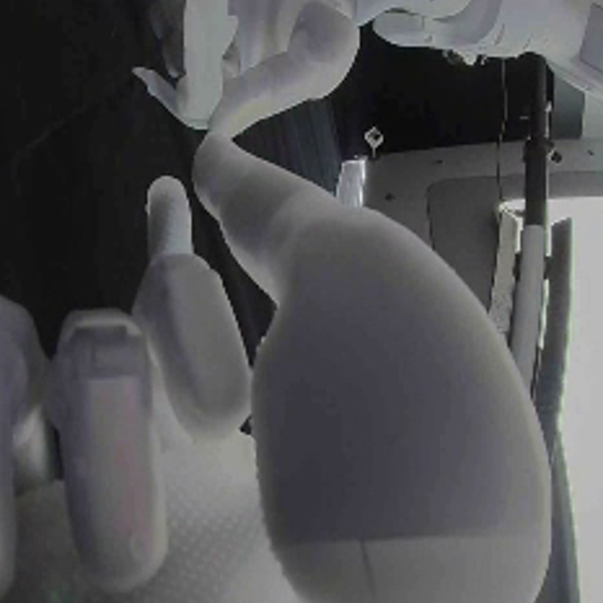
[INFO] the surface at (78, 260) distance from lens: 22.2 inches
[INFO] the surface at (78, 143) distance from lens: 21.7 inches
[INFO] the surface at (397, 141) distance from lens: 112.9 inches
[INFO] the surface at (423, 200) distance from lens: 97.0 inches
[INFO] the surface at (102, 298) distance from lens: 24.4 inches
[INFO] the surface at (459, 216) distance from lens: 88.2 inches
